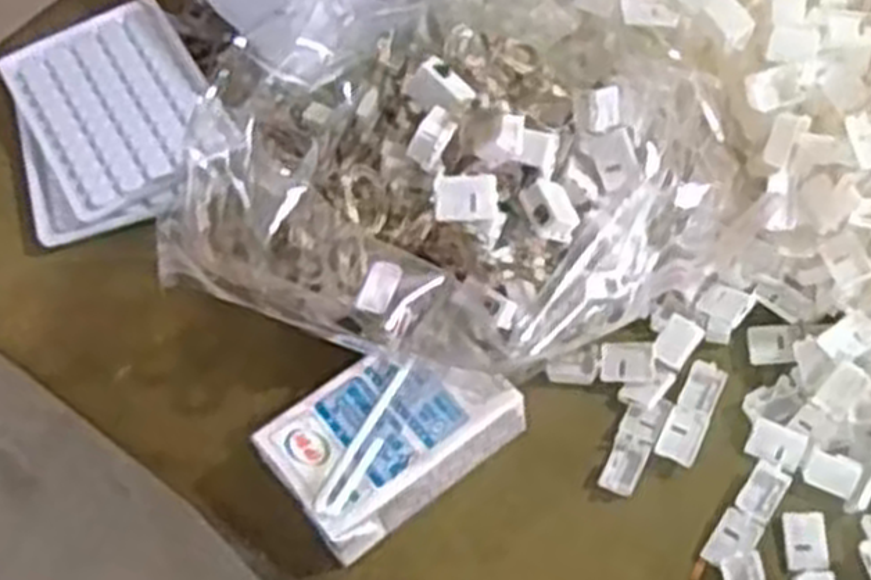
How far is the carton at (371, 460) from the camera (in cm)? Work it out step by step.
Edges: (316, 533), (509, 384)
Physical span ≈ 11.5 cm
Apparent span = √((509 − 316)² + (533 − 384)²) = 244 px
Focal length ≈ 1080 px
Depth = focal length × physical span / apparent span = 1080 × 11.5 / 244 = 50.9 cm
